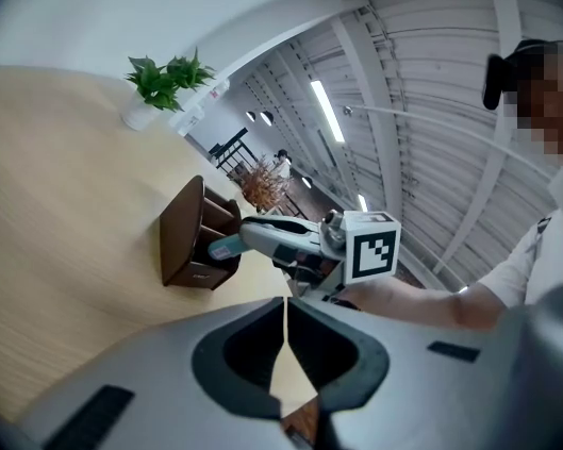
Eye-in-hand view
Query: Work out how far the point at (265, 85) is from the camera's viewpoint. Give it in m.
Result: about 3.67m
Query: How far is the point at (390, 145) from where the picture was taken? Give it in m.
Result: about 2.00m
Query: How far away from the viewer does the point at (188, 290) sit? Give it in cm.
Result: about 23cm
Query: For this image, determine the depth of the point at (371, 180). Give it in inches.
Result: about 140in
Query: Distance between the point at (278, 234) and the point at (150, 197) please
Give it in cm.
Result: about 29cm
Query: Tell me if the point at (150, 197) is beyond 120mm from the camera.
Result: yes
